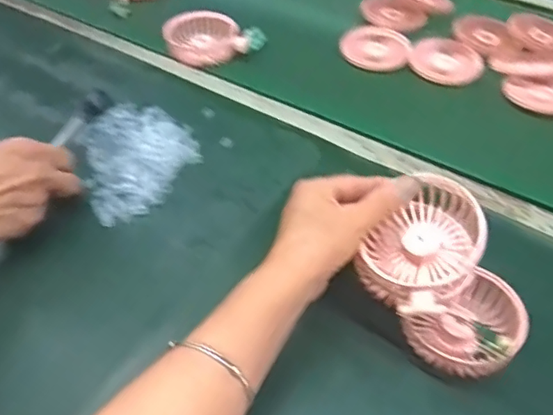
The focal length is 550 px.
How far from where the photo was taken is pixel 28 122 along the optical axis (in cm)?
64.7

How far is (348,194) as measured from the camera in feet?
1.369

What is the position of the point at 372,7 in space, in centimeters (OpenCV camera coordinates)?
(14.3, -29.7, 82.1)

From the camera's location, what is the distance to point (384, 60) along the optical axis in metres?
0.718

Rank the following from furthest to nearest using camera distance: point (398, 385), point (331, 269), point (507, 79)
point (507, 79), point (398, 385), point (331, 269)

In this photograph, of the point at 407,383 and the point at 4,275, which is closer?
the point at 407,383

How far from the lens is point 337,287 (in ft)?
1.517

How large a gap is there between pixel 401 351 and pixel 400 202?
0.121m

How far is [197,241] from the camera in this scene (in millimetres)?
510

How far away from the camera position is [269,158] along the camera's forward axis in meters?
0.580

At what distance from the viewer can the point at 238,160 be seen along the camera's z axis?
57.7 cm

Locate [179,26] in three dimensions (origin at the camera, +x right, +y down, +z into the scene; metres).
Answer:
(-0.127, -0.238, 0.729)

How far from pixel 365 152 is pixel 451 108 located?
0.166 meters

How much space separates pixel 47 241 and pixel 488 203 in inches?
16.58

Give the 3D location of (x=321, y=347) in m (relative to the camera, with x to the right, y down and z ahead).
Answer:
(0.035, 0.109, 0.431)

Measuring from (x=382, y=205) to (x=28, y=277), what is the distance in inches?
12.52

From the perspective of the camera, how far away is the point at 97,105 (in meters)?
0.553

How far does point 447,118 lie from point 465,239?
316 mm

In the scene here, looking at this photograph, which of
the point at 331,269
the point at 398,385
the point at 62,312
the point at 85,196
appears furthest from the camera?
the point at 85,196

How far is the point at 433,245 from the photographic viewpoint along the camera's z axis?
406 millimetres

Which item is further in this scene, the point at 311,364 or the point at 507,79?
the point at 507,79

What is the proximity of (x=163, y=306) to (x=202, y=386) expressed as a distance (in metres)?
0.169

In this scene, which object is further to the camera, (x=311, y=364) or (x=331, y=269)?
(x=311, y=364)
